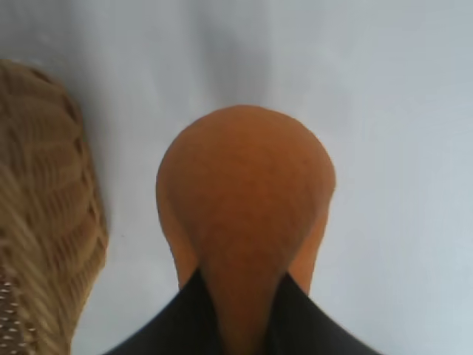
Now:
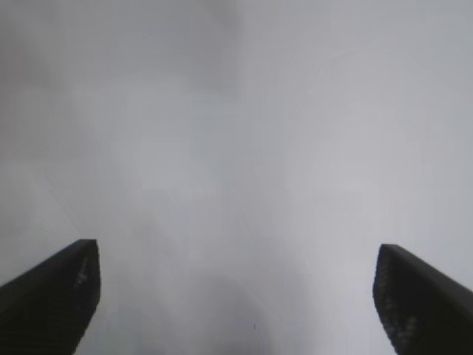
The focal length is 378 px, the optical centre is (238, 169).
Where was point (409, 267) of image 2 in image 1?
on the gripper
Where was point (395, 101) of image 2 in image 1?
out of view
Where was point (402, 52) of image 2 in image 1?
out of view
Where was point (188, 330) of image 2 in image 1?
out of view
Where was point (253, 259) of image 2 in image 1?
out of view
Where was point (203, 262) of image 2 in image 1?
out of view
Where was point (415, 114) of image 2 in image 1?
out of view
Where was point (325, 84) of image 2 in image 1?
out of view
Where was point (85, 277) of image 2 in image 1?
on the gripper
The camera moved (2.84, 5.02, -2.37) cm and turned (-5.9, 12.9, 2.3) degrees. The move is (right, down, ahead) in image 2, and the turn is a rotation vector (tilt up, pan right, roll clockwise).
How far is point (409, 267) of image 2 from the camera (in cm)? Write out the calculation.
Match in image 1: it moves with the camera, so can't triangulate
Depth ≈ 10.2 cm
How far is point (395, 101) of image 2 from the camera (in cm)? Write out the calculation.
Match in image 1: out of view, so can't triangulate
Depth ≈ 25.0 cm
